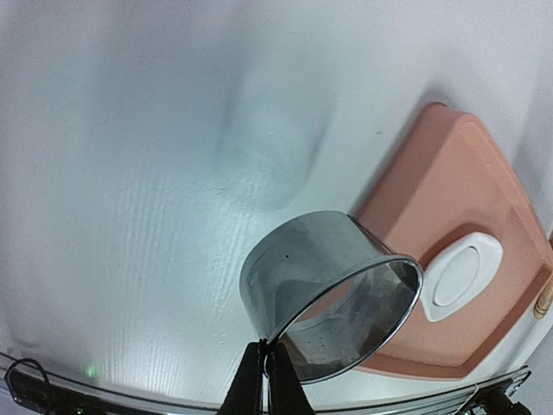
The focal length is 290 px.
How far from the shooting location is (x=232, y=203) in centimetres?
19.6

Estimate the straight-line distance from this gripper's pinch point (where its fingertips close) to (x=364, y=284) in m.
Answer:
0.056

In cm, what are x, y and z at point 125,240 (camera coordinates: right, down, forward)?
(-10.2, 2.8, 19.2)

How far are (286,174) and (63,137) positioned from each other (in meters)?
0.154

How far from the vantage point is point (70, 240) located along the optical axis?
18.4 cm

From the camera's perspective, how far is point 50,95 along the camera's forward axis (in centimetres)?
14.8

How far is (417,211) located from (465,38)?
153 mm

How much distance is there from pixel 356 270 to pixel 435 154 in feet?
0.425

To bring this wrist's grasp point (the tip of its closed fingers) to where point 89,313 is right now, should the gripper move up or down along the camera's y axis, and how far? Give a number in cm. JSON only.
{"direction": "down", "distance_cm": 4.4}

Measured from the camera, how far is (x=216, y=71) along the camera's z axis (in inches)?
6.49

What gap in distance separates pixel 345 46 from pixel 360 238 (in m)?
0.136

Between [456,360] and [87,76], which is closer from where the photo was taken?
[87,76]

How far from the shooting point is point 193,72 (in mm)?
162

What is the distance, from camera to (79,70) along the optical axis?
147 mm

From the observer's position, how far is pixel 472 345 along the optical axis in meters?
0.315

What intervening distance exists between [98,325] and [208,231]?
140mm

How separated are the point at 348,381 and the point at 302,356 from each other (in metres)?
0.249

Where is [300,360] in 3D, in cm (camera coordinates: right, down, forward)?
(1.4, 6.9, 11.6)

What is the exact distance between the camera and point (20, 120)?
0.148 m

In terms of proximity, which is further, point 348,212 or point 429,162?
point 348,212

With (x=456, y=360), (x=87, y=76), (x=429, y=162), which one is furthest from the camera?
(x=456, y=360)

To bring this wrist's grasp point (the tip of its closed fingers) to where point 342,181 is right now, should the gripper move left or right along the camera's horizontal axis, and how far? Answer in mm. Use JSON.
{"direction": "right", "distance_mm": 52}

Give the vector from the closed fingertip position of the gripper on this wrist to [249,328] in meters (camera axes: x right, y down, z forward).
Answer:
(-0.018, 0.058, 0.146)

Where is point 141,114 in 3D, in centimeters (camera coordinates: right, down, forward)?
(-7.9, -5.4, 16.5)

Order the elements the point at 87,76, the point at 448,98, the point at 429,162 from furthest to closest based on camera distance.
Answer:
the point at 448,98 → the point at 429,162 → the point at 87,76

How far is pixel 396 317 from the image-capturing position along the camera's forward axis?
0.375 feet

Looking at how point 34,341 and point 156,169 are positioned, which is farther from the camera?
point 34,341
